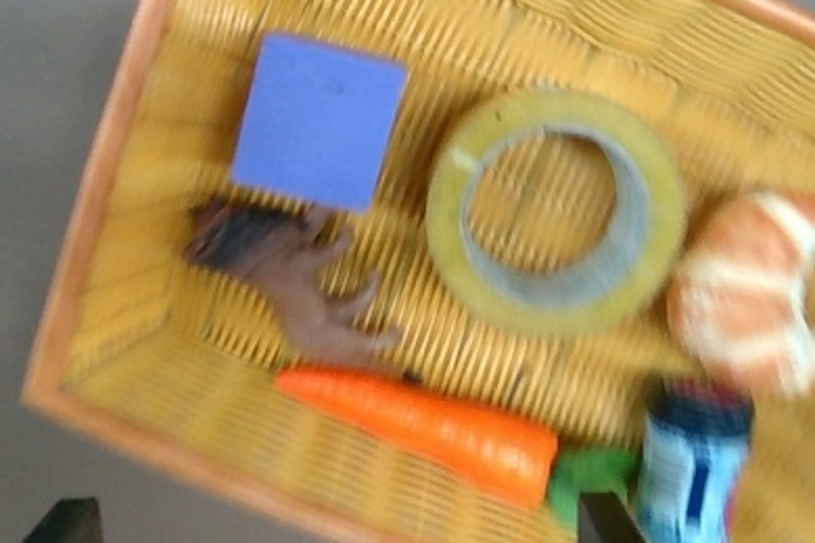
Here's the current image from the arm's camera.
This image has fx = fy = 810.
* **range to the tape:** 36.2 cm
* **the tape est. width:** 11.2 cm
